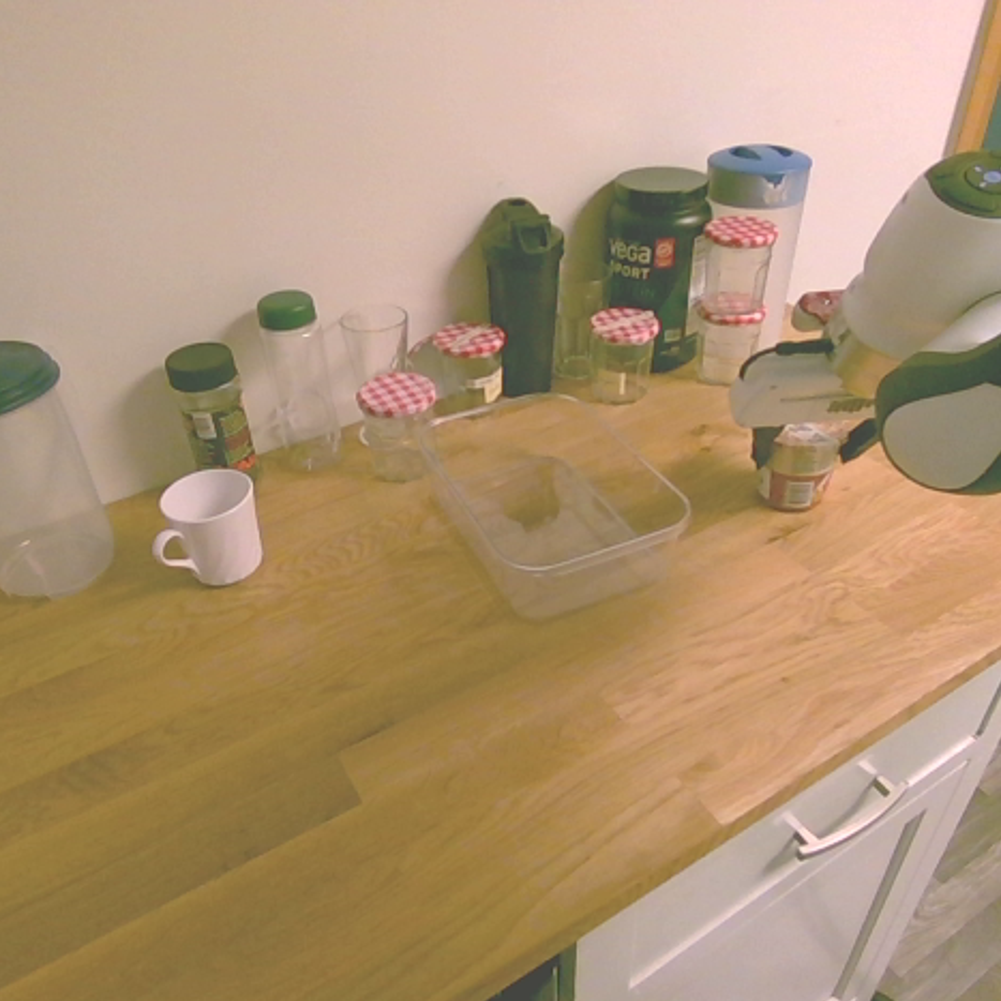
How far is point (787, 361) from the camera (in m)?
0.668
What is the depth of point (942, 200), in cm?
51.5
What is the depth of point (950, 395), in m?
0.489
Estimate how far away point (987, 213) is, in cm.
50.2
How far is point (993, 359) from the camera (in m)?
0.462
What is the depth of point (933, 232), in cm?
52.5
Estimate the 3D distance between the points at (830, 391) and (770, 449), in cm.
10.0
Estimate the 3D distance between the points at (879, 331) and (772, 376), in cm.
8.6
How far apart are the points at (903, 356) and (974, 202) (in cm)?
12.6
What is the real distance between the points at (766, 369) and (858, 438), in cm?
18.2
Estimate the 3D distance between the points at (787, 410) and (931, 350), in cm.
18.7
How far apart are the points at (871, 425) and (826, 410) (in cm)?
8.3
